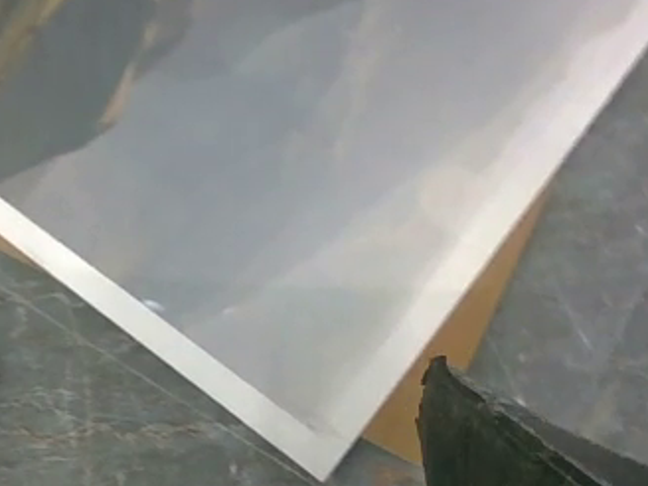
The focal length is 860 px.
Need the camera-distance difference: the point at (593, 170) minus the point at (139, 471). Report lengths in inches.
2.7
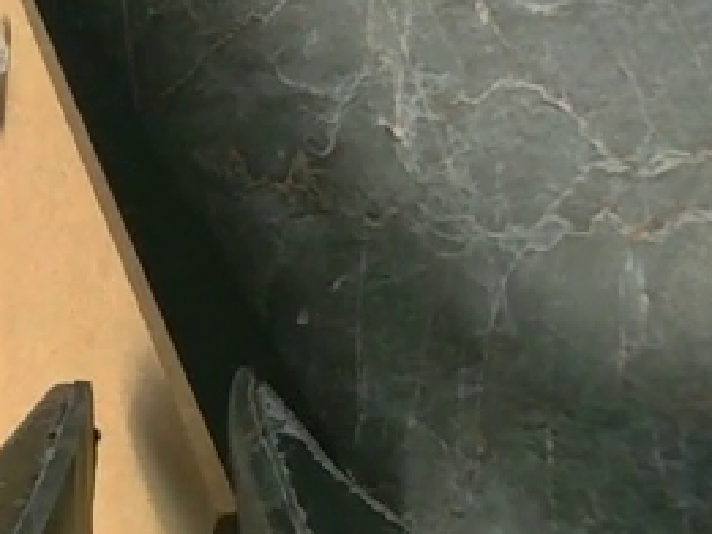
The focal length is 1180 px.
Need the camera-distance difference: the point at (443, 472) minus the point at (699, 53). Report lengths in inches.
1.5
